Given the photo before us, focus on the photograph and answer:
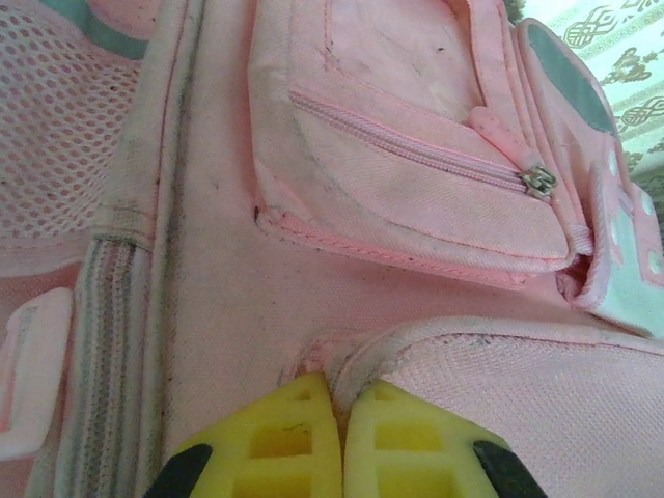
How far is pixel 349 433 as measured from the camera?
0.07m

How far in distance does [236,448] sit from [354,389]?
29 millimetres

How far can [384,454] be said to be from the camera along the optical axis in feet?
0.20

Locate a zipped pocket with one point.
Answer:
(415, 167)

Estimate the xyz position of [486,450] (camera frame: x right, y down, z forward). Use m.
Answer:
(0.023, 0.031, 0.061)

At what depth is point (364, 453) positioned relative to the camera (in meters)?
0.06

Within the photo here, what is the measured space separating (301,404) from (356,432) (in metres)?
0.02

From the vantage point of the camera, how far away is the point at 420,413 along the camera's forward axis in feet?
0.23

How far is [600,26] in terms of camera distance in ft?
1.25

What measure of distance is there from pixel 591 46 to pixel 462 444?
18.62 inches

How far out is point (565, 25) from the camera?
386 millimetres

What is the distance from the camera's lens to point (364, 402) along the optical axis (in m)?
0.08

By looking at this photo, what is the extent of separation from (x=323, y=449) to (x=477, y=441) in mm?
24

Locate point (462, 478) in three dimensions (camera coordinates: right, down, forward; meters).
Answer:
(0.017, 0.032, 0.055)

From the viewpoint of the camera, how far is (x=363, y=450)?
0.06 m
